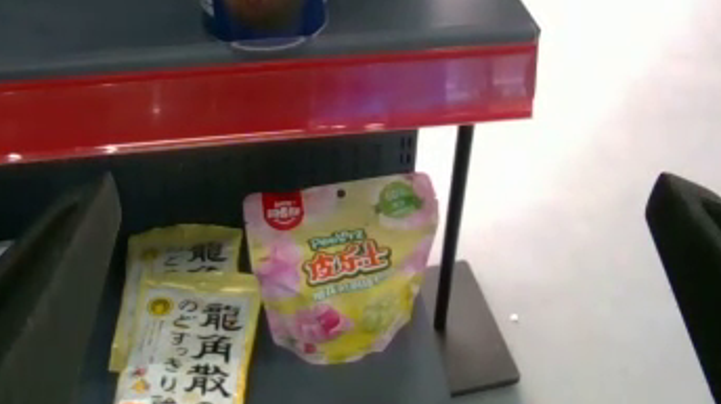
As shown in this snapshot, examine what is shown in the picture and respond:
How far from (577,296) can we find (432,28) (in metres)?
1.182

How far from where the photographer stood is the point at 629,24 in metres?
2.147

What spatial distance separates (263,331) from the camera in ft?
2.457

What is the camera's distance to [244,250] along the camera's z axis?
2.660 ft

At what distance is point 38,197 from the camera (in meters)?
0.774

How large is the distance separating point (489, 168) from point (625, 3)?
905 millimetres

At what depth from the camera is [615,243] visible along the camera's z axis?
1.546 meters

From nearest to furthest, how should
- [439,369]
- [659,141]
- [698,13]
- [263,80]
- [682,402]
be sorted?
[263,80], [439,369], [682,402], [659,141], [698,13]

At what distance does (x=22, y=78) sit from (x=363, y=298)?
16.02 inches

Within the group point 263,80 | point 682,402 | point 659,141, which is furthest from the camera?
point 659,141

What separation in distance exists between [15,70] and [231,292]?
44.7 cm

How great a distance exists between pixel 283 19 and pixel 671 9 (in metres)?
2.172

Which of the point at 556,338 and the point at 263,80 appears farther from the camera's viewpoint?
the point at 556,338

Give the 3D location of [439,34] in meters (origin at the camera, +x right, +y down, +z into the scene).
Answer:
(0.040, -0.087, 0.366)

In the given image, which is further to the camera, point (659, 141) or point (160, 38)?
point (659, 141)

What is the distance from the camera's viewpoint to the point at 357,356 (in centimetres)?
73.0

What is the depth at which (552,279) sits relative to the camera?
1.471 meters

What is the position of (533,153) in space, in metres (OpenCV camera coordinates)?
(0.429, -0.119, 1.754)

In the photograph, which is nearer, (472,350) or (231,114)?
(231,114)

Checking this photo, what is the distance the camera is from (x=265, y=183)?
2.632ft

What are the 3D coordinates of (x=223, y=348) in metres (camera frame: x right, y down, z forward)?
(-0.142, 0.152, 0.703)

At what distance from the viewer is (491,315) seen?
1363mm

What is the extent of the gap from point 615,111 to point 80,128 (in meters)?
1.741
